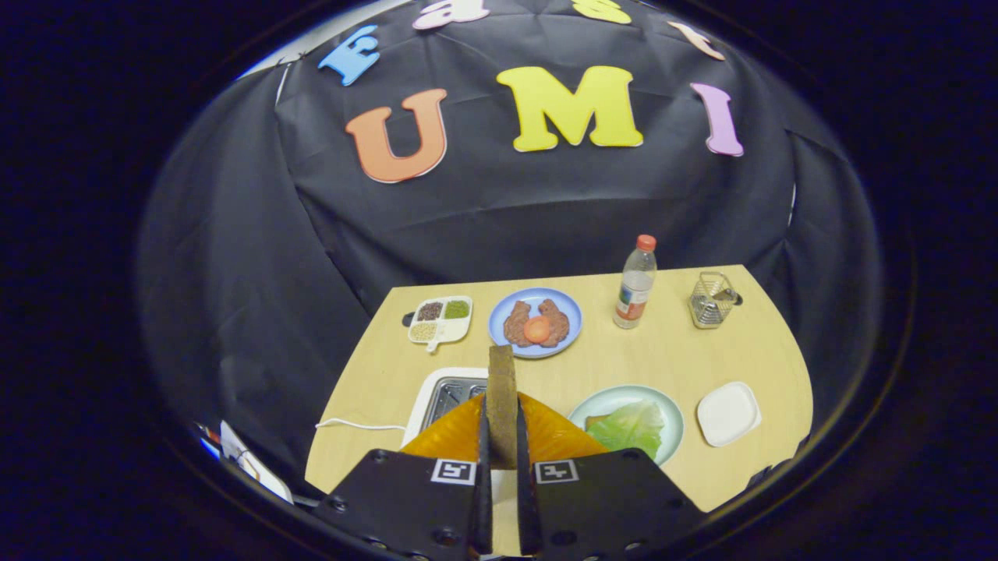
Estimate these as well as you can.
Given the blue plate at (532, 294) and the green plate at (611, 398), return the one closer to the camera.
Comparing how far the blue plate at (532, 294) and the green plate at (611, 398) are from the camera, the nearer is the green plate.
From this vantage point, how far off is the small white tray at (452, 328)?
The small white tray at (452, 328) is at a depth of 56.5 centimetres.
Not the length, the width: how wide is the blue plate at (532, 294)?
The blue plate at (532, 294) is roughly 20.7 centimetres across.
Work out how far the blue plate at (532, 294) is from the green plate at (611, 398).
The actual distance between the blue plate at (532, 294) and the green plate at (611, 398) is close to 34.3 centimetres.
